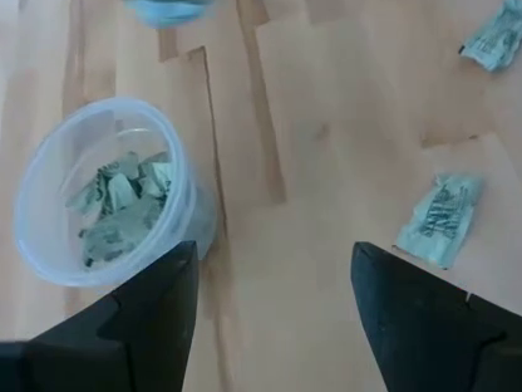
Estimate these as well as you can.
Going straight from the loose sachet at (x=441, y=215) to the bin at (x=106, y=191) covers 19.5 centimetres.
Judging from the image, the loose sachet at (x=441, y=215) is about 5.5 centimetres long.
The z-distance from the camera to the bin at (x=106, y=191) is 24.6 centimetres.
